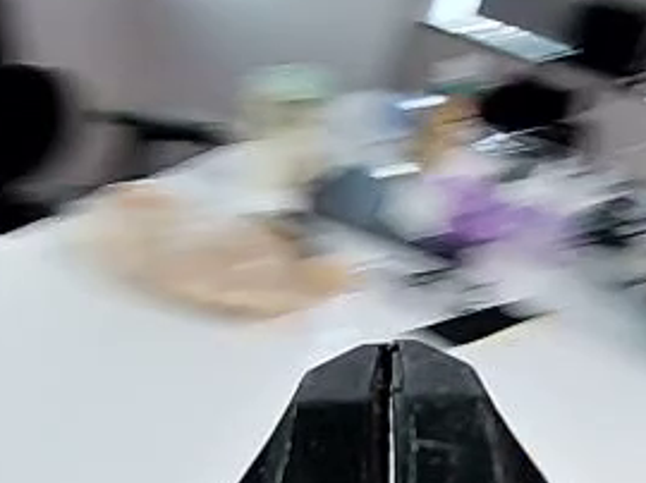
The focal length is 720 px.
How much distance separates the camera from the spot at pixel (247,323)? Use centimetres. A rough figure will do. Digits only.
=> 59
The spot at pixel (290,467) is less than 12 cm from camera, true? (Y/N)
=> Y
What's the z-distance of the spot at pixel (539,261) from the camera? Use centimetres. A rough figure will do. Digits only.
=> 98
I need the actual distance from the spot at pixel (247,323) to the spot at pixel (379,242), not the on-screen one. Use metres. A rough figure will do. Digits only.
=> 0.31
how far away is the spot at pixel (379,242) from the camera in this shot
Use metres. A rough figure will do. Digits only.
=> 0.86
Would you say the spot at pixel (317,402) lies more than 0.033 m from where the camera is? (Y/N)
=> Y
